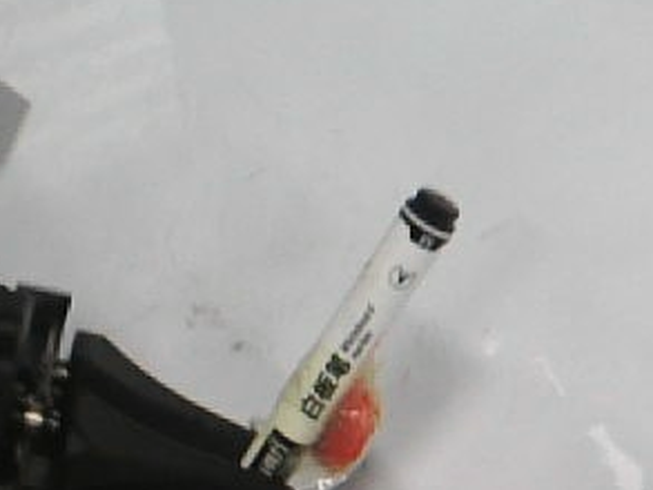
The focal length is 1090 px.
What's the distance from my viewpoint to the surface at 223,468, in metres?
0.30 metres
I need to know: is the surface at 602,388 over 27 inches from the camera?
no
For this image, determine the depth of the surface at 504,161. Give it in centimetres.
36 centimetres
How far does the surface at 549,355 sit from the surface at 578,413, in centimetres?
2 centimetres
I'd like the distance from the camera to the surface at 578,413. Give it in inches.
12 inches
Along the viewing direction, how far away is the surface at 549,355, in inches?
13 inches
